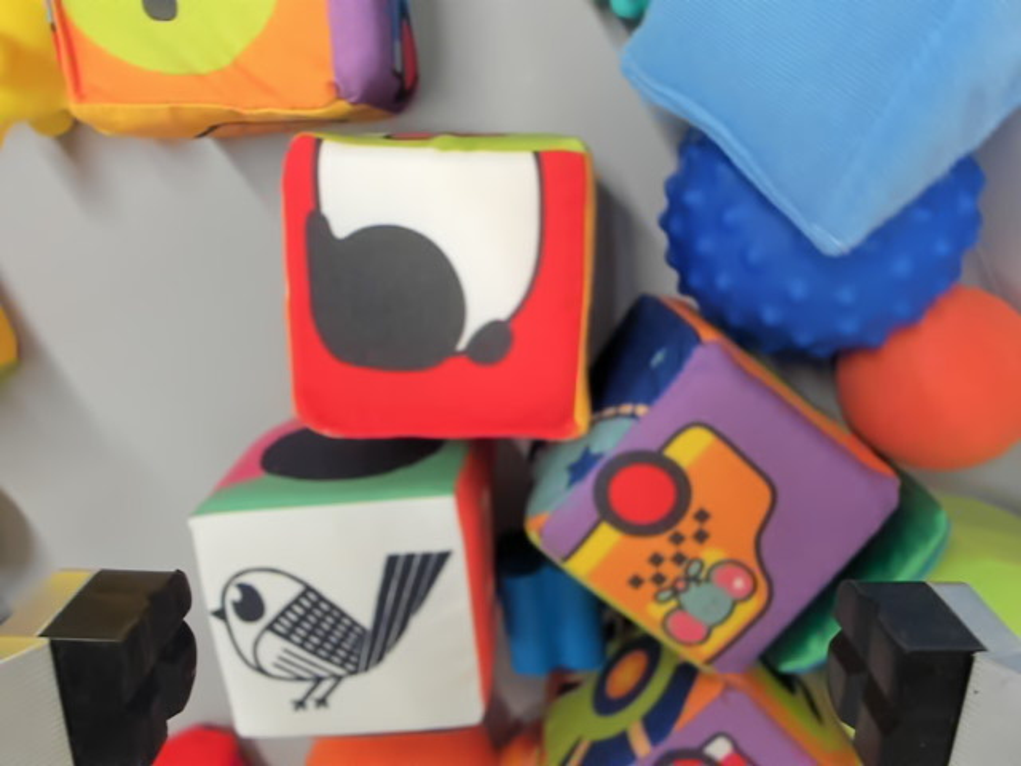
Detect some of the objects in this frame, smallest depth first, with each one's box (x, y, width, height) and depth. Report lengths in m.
light blue fabric cube: [624, 0, 397, 254]; 0.169 m
blue plastic toy: [660, 134, 324, 223]; 0.216 m
yellow toy: [0, 0, 73, 140]; 0.230 m
white bird fabric cube: [191, 423, 302, 314]; 0.235 m
green toy: [766, 474, 202, 199]; 0.237 m
orange ball: [836, 286, 185, 183]; 0.240 m
blue plastic toy: [498, 533, 108, 142]; 0.290 m

